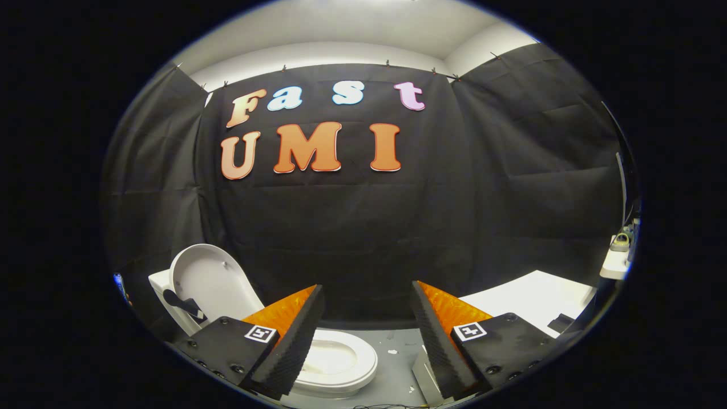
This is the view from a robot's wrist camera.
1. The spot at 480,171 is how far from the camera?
1000 millimetres
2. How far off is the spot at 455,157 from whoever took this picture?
1053 millimetres
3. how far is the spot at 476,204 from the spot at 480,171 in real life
254 millimetres
